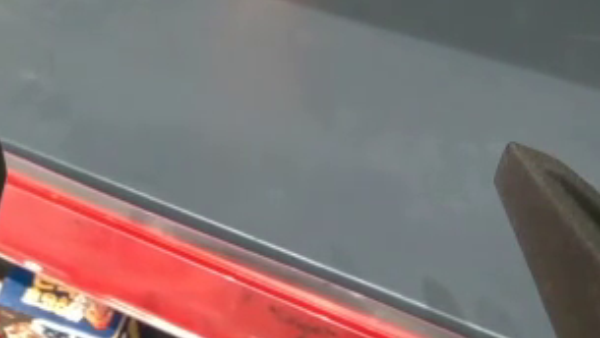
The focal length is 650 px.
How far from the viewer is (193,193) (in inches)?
10.37

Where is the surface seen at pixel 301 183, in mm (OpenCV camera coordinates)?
(0, 6, 276)

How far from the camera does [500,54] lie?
0.35 meters

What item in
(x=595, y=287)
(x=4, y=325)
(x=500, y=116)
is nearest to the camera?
(x=595, y=287)

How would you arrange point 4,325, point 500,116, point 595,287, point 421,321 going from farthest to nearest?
point 4,325 > point 500,116 > point 421,321 > point 595,287

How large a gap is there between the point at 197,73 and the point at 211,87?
1.1cm

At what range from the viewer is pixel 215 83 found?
305mm

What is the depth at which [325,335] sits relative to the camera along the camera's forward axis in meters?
0.26

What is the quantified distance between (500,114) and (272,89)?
0.11m

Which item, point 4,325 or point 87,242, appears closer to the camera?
point 87,242

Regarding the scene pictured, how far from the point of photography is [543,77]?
34.1cm

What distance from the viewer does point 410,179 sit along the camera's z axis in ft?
0.94

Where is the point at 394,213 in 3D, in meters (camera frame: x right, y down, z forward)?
(0.038, 0.018, 0.273)

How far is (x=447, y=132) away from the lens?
307 millimetres

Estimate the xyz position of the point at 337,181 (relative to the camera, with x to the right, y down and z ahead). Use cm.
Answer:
(1.5, 0.5, 27.8)

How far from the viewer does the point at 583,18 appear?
14.82 inches

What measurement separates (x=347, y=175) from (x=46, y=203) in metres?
0.13

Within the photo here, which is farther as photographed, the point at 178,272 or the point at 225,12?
the point at 225,12

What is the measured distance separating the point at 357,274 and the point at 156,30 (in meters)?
0.16

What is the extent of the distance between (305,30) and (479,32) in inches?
3.63

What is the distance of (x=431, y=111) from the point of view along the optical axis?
314 mm

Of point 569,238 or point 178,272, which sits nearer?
point 569,238

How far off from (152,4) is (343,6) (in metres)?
0.10
